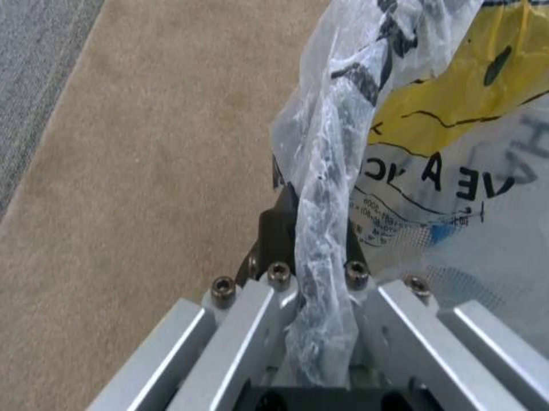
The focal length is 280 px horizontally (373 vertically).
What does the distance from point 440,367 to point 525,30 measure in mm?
138

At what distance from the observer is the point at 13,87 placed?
1.521ft

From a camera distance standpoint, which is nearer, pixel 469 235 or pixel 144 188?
pixel 469 235

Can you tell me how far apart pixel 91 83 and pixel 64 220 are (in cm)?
19.6

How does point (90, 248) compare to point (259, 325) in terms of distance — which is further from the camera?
point (90, 248)

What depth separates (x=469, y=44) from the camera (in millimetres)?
139

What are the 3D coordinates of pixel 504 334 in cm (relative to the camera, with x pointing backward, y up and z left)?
(-7.3, -2.5, -6.0)

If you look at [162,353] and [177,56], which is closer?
[162,353]

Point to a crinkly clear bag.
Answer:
(457,172)

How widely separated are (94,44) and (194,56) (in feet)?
0.60

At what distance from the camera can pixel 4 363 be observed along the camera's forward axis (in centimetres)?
33.3

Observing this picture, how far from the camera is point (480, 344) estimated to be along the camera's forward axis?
0.240ft

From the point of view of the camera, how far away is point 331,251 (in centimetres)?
10.0

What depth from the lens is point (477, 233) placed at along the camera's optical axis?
0.638 ft

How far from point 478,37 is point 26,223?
528 millimetres

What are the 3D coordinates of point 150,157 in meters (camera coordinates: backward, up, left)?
(-0.449, 0.061, 0.204)

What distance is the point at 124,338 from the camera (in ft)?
1.18

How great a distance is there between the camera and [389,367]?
86mm
